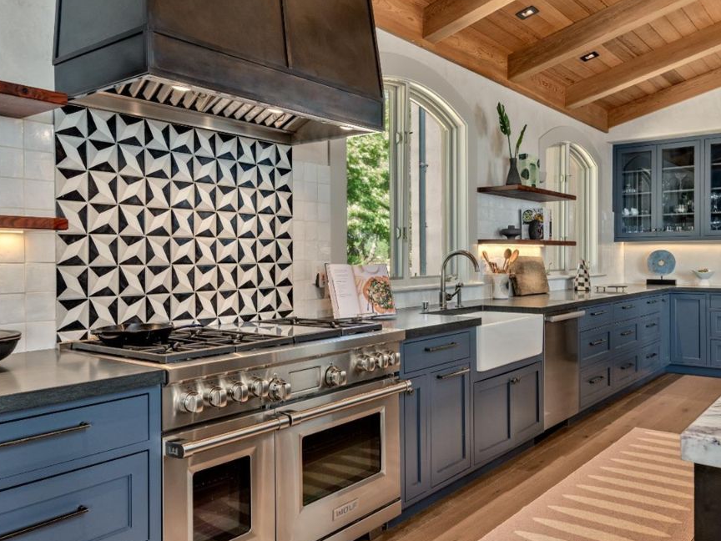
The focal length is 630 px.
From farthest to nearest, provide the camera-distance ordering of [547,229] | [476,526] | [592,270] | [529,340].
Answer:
[592,270], [547,229], [529,340], [476,526]

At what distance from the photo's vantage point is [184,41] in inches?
75.3

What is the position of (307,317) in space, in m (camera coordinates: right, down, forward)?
(-0.26, 0.23, 3.10)

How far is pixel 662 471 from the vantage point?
3.39 meters

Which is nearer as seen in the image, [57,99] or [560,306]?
[57,99]

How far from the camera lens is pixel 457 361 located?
3001mm

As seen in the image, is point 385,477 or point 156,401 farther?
point 385,477

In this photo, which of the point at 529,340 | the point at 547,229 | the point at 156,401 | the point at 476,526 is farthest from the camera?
the point at 547,229

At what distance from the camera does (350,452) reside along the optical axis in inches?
95.4

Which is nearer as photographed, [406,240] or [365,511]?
[365,511]

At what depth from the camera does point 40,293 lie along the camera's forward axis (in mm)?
2183

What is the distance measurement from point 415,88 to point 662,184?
3.80 metres

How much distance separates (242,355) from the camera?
202cm

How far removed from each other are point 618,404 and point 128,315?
12.9 feet

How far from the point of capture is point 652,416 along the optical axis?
457 centimetres

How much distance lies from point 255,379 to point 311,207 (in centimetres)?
132

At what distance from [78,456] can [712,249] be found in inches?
261

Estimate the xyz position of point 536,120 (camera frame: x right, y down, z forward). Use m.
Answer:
(1.52, -1.30, 5.42)

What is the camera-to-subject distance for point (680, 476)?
331cm

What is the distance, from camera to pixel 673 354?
20.1 ft

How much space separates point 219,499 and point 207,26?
1.49 metres

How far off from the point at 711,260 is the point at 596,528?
4830 millimetres

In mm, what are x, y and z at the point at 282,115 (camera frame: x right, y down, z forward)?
(-338, -671, 2720)
